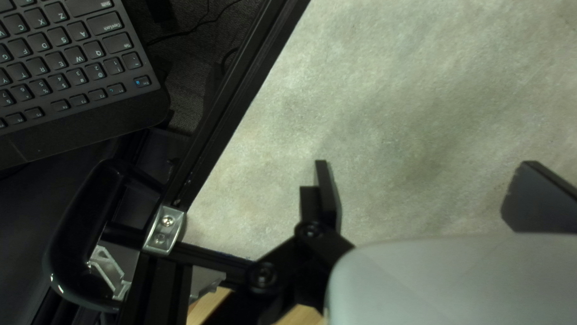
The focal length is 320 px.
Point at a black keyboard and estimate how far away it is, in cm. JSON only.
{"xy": [66, 66], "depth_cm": 31.6}
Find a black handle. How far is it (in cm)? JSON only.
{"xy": [78, 222], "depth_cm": 26.9}
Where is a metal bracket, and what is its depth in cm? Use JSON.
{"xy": [164, 229], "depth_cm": 23.9}
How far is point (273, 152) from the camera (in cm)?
22.8
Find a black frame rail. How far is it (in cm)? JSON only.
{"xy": [234, 108], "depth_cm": 20.5}
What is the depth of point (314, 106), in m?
0.215
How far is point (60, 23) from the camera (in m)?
0.297
